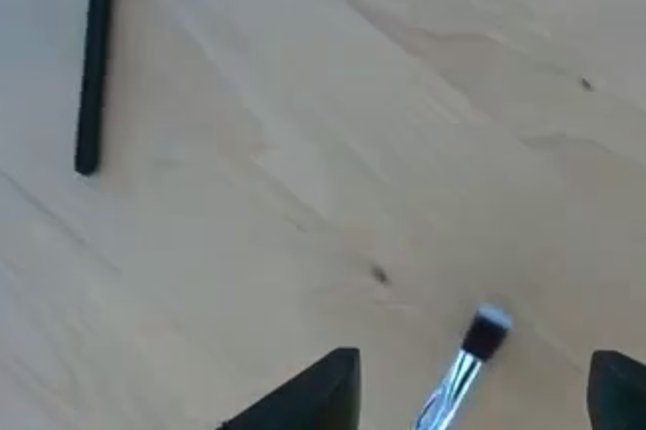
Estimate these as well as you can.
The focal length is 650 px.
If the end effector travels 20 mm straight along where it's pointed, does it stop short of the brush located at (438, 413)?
Yep.
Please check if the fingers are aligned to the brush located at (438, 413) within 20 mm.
Nope.
